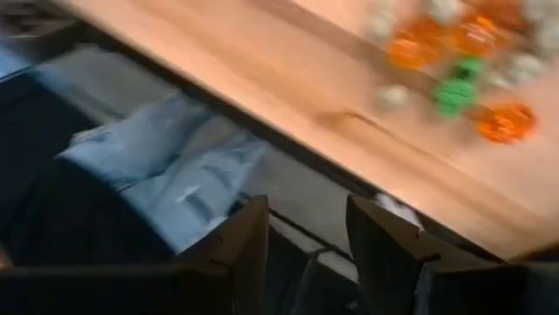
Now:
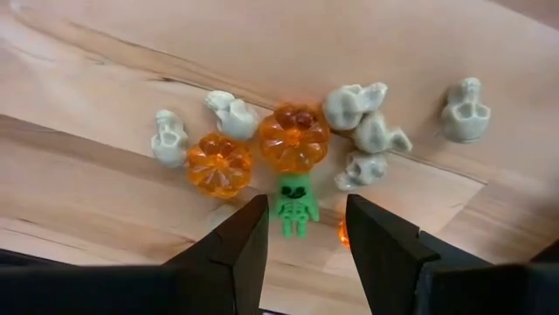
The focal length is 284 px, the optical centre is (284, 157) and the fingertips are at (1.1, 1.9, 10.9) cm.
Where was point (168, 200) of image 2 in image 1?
[351, 75]
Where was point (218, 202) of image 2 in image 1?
[394, 81]
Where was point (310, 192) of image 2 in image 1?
[474, 77]
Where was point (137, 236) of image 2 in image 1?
[317, 102]
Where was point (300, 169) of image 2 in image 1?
[477, 53]
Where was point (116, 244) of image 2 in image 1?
[298, 106]
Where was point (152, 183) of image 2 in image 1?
[348, 58]
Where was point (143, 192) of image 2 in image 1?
[338, 64]
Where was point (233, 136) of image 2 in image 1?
[437, 19]
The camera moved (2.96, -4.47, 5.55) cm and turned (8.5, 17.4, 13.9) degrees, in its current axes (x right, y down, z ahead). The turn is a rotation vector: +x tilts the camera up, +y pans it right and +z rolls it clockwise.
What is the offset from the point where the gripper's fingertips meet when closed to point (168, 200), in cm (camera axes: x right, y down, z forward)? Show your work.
Match in image 1: (351, 75)
Lens distortion: small
With the camera's turn undone = (351, 75) rotated by (-8.5, -17.4, -13.9) degrees = (248, 117)
Shift in y = 117 - 200 = -83 px
Pixels from centre = 117 - 157 = -40 px
Depth = (focal length * move down - pixels from centre * move ahead) / shift = (284 * (-4.47) - (-40) * 5.55) / (-83) = (-1269.48 - (-222)) / (-83) = -1047.48 / (-83) = 12.6 cm
Right of the camera = (x - centre x) * depth / focal length = (168 - 284) * 12.6 / 284 = -5.1 cm
Down from the camera = (y - centre y) * depth / focal length = (200 - 157) * 12.6 / 284 = 1.9 cm
From the fingertips = (right, down, depth) - fingertips = (-5.1, 1.9, 12.6) - (1.1, 1.9, 10.9) = (-6.2, 0.0, 1.7) cm
Would the fingertips close on that exact spot? no
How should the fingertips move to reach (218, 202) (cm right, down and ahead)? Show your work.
Match in image 1: (394, 81)
Lens distortion: small
With the camera's turn undone = (394, 81) rotated by (-8.5, -17.4, -13.9) degrees = (287, 116)
Shift in y = 116 - 202 = -86 px
Pixels from centre = 116 - 157 = -41 px
Depth = (focal length * move down - pixels from centre * move ahead) / shift = (284 * (-4.47) - (-41) * 5.55) / (-86) = (-1269.48 - (-227.55)) / (-86) = -1041.93 / (-86) = 12.1 cm
Right of the camera = (x - centre x) * depth / focal length = (218 - 284) * 12.1 / 284 = -2.8 cm
Down from the camera = (y - centre y) * depth / focal length = (202 - 157) * 12.1 / 284 = 1.9 cm
From the fingertips = (right, down, depth) - fingertips = (-2.8, 1.9, 12.1) - (1.1, 1.9, 10.9) = (-3.9, 0.0, 1.2) cm
Would the fingertips close on that exact spot? maybe
